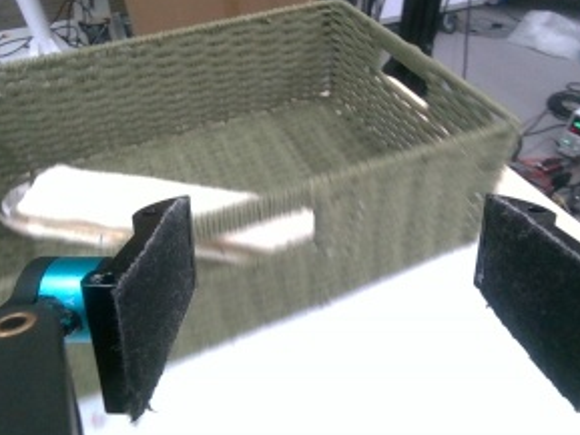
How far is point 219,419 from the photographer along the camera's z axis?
10.81 inches

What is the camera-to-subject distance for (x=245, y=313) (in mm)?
299

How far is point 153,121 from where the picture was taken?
17.89 inches

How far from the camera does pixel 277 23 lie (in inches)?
17.19

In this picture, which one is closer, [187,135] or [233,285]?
[233,285]

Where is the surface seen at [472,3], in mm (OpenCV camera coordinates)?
(904, -1063, 2123)

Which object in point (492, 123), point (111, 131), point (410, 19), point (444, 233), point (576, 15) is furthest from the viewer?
point (576, 15)

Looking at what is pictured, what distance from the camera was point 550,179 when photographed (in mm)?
1364

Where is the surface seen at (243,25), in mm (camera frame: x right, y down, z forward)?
(-45, -190, 424)

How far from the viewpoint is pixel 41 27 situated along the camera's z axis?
1.74 metres

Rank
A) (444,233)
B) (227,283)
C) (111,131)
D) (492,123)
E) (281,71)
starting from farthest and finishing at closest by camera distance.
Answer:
1. (281,71)
2. (111,131)
3. (444,233)
4. (492,123)
5. (227,283)

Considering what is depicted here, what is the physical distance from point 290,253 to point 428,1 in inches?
46.19

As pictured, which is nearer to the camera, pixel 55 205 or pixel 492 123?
pixel 492 123

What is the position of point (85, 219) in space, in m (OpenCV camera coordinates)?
(-0.168, 0.002, 0.357)

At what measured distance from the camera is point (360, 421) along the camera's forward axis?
0.27 meters

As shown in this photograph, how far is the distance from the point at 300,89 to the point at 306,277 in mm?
275

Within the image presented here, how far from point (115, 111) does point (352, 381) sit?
13.21 inches

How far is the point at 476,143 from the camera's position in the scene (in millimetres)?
279

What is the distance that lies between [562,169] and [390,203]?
1.38 meters

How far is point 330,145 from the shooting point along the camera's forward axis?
0.46 meters

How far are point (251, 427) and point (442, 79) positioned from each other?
0.28 m

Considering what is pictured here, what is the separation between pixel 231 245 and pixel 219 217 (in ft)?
0.13

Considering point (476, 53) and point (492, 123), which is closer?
point (492, 123)
